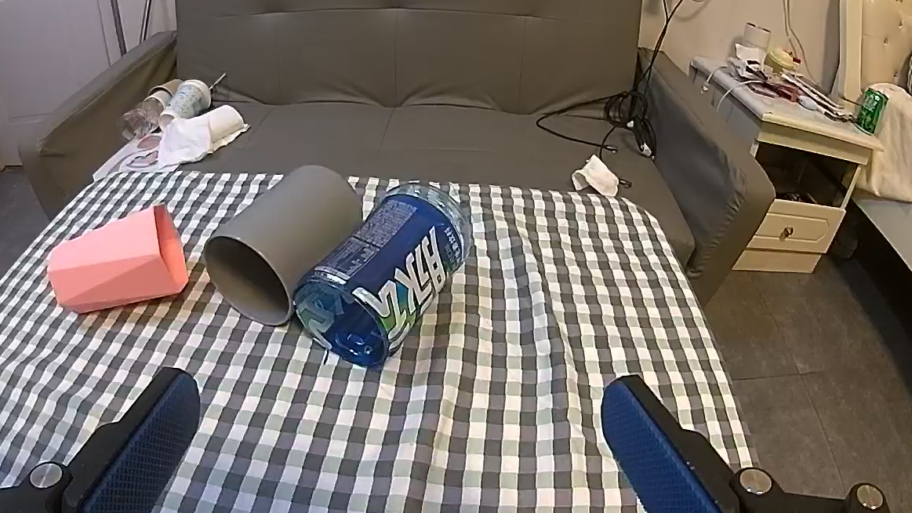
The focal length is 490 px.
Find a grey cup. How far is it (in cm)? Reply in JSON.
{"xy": [296, 236], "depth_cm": 28.6}
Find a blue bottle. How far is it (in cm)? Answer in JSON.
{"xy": [361, 300], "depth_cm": 24.0}
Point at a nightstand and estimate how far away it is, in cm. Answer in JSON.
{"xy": [805, 205], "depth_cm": 93.0}
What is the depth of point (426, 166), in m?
0.87
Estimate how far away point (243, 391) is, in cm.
26.0
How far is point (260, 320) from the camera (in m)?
0.30
